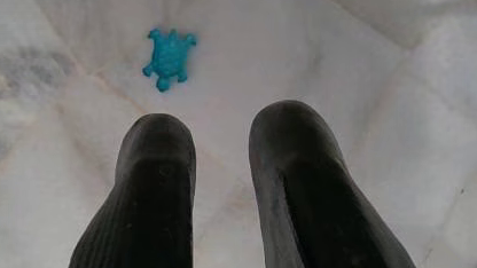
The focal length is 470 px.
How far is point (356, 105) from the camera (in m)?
0.664
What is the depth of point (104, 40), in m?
0.703
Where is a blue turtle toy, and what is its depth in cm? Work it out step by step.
Location: (170, 57)
Edge pixels: (160, 90), (174, 30)
Size in pixels = √((174 - 160)² + (90 - 30)²) = 62 px
Real size ≈ 9.2 cm
Depth = focal length × real size / size in pixels = 470 × 9.2 / 62 = 69.7 cm
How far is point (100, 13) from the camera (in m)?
0.711
